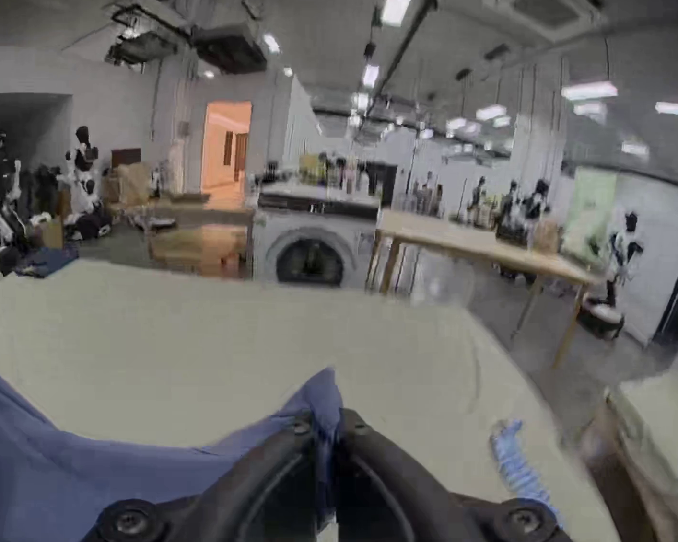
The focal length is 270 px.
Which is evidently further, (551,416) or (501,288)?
(501,288)

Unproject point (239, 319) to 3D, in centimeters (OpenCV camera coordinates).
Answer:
(-26.8, 12.9, 69.3)

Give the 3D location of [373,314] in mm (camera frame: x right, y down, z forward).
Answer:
(106, 133, 828)

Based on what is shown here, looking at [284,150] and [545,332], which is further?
[284,150]

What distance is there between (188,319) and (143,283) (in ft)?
1.044

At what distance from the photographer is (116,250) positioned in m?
2.393

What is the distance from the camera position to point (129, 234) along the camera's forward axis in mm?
2958

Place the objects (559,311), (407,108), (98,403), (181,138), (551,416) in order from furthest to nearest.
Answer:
(407,108) > (181,138) > (559,311) > (551,416) > (98,403)

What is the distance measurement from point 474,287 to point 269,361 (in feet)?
10.018

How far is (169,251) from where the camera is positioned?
147.7cm

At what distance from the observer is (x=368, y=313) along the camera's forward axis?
832 millimetres

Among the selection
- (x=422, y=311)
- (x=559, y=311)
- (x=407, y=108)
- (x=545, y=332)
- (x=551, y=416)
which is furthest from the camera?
(x=407, y=108)

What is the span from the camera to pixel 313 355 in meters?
0.604

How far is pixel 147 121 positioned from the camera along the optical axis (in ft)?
14.374

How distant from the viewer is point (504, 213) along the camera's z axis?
4.493m

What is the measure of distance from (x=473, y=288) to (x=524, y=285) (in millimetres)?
1205

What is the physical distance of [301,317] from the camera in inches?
29.79

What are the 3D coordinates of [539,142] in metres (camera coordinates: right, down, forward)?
(4.438, -2.921, 4.589)

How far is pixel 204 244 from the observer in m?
1.675

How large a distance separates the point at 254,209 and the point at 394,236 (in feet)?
2.231

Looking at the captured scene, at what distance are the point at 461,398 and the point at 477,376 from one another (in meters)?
0.113

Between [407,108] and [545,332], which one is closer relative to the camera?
[545,332]

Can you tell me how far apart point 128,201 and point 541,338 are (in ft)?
10.906
